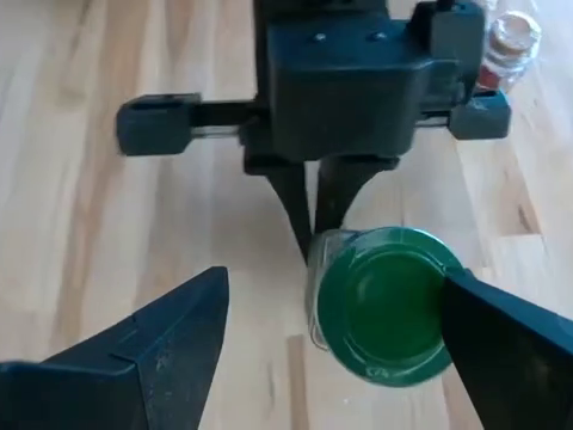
Query: If the camera may only move in a straight line, which of the spice jar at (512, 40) or the green lid is the longer trip to bump?
Result: the spice jar
Query: If the image centre were the origin and the x-axis pointed left, would the spice jar's x value be positive or negative?
Result: negative
Query: If a robot used the green lid's position as its estimate of where the spice jar is, which way would that estimate be off in the image, left or right?
Result: left
Query: Moving the green lid the greatest distance sideways to touch a side border, which border, right or left, would it touch?
Result: left
Query: If you pan a magnifier downward starting at the photo's top edge, which of the green lid or the spice jar does it pass over first?
Result: the spice jar
